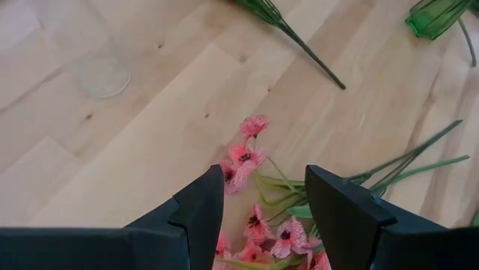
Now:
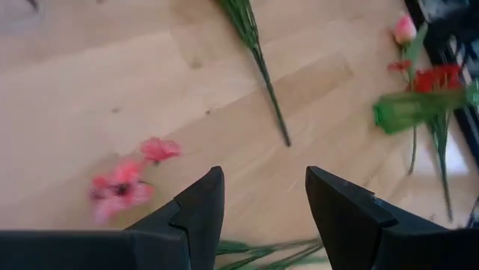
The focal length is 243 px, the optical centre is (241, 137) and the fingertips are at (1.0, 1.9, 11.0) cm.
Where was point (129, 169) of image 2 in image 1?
[238, 149]
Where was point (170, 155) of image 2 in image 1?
[261, 127]
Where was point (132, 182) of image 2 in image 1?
[251, 149]
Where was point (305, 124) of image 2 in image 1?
[350, 65]
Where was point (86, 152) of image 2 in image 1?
[203, 150]
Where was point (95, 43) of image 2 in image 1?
[170, 76]
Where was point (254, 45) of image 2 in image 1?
[279, 22]
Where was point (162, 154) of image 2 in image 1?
[256, 129]
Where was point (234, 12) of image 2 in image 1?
[252, 4]
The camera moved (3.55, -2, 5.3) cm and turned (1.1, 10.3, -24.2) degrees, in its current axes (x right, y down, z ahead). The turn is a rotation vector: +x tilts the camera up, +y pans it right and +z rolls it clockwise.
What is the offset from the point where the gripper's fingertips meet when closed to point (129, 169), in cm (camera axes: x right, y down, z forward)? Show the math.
Same point in image 1: (238, 149)
Lens distortion: small
Without the rotation = (238, 149) rotated by (-1.1, -10.3, 24.2) degrees = (189, 142)
Parallax in x = 189 − 129 = 60 px
Pixels from centre = 189 − 241 = -52 px
Depth = (focal length × move right − pixels from centre × move ahead) ÷ parallax = (243 × 3.55 − (-52) × 5.3) ÷ 60 = (862.65 − (-275.6)) ÷ 60 = 1138.25 ÷ 60 = 19.0 cm
Right of the camera = (x − centre x) × depth ÷ focal length = (129 − 241) × 19.0 ÷ 243 = -8.8 cm
Down from the camera = (y − centre y) × depth ÷ focal length = (169 − 137) × 19.0 ÷ 243 = 2.5 cm
From the fingertips = (right, down, depth) − fingertips = (-8.8, 2.5, 19.0) − (1.0, 1.9, 11.0) = (-9.8, 0.6, 8.0) cm
Would closing now pinch that exact spot? no
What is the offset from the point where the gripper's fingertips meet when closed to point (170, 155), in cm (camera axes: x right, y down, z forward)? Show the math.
Same point in image 1: (261, 127)
Lens distortion: small
Without the rotation = (261, 127) rotated by (-1.1, -10.3, 24.2) degrees = (220, 132)
Parallax in x = 220 − 170 = 50 px
Pixels from centre = 220 − 241 = -21 px
Depth = (focal length × move right − pixels from centre × move ahead) ÷ parallax = (243 × 3.55 − (-21) × 5.3) ÷ 50 = (862.65 − (-111.3)) ÷ 50 = 973.95 ÷ 50 = 19.5 cm
Right of the camera = (x − centre x) × depth ÷ focal length = (170 − 241) × 19.5 ÷ 243 = -5.7 cm
Down from the camera = (y − centre y) × depth ÷ focal length = (155 − 137) × 19.5 ÷ 243 = 1.4 cm
From the fingertips = (right, down, depth) − fingertips = (-5.7, 1.4, 19.5) − (1.0, 1.9, 11.0) = (-6.7, -0.5, 8.5) cm
Would closing now pinch that exact spot? no
